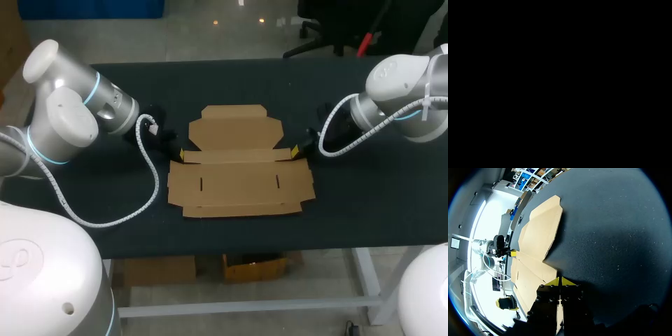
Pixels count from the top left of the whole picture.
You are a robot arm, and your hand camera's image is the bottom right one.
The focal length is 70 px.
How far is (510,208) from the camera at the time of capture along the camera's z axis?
229.3 cm

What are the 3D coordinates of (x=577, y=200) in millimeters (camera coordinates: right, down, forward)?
(31, -98, 113)

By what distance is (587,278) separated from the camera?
0.08 m

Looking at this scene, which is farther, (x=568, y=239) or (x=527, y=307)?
(x=527, y=307)

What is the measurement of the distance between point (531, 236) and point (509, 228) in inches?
103.62

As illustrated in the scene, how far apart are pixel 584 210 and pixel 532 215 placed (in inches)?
9.30

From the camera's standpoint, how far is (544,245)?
0.475ft

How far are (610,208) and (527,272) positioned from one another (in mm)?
233

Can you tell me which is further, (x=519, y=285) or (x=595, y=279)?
(x=519, y=285)

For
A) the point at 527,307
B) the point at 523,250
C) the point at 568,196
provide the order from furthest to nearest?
the point at 523,250
the point at 527,307
the point at 568,196

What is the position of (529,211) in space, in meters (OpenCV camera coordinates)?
(-0.179, -0.230, 0.348)

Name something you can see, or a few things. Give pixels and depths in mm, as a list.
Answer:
- box [539,234]: 174 mm

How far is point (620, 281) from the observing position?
5.2 centimetres

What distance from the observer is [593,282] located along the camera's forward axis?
7.4 centimetres

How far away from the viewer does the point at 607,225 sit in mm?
73

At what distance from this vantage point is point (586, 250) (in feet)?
0.29

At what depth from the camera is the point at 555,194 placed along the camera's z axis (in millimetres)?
178

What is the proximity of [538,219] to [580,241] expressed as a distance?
0.17 metres
